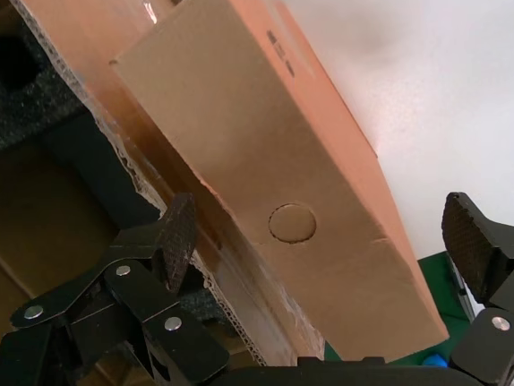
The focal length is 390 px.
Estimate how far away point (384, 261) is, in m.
0.163
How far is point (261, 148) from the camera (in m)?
0.147
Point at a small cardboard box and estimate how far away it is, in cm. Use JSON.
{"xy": [222, 74], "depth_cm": 13.6}
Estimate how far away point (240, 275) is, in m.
0.259
